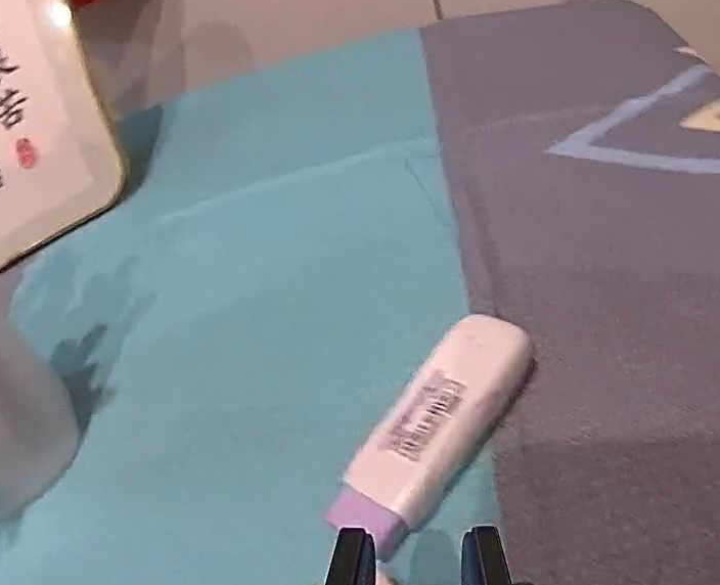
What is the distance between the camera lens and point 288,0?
23.16 inches

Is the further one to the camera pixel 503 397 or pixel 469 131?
pixel 469 131

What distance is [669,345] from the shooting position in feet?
0.587

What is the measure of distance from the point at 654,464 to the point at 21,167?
375 millimetres

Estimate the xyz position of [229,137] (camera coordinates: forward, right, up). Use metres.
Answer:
(0.381, -0.082, 0.098)

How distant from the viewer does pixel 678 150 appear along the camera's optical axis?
24.7 cm

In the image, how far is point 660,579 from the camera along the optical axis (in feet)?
0.422

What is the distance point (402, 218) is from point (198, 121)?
22.2cm

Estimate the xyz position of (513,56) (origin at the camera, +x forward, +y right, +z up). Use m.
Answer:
(0.358, 0.090, 0.146)

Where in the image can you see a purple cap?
(369, 516)

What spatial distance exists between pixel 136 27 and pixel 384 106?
0.413m

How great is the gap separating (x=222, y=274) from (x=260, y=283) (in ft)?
0.082

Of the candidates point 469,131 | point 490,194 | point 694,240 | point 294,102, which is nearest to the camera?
point 694,240

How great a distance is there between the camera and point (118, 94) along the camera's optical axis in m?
0.672

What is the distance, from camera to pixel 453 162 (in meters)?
0.285

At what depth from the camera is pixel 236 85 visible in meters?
0.454

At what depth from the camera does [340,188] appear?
0.297 meters

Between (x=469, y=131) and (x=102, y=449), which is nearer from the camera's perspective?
(x=102, y=449)
